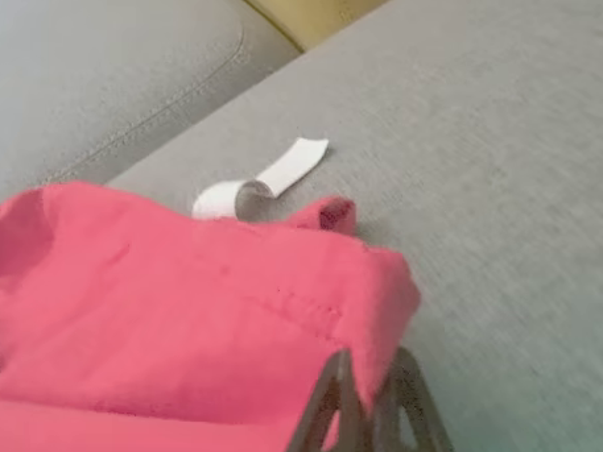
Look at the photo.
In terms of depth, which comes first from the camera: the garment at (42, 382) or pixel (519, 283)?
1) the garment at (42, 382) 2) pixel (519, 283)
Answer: 2
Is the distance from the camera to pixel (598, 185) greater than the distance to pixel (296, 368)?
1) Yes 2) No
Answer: 1
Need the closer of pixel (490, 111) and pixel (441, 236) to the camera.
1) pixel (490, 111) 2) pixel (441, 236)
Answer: 2
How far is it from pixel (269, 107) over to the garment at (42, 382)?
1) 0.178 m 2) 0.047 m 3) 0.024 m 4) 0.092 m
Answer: 1
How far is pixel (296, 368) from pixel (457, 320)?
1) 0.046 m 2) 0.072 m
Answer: 1
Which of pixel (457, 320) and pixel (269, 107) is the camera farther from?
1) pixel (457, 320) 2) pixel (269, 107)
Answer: 2
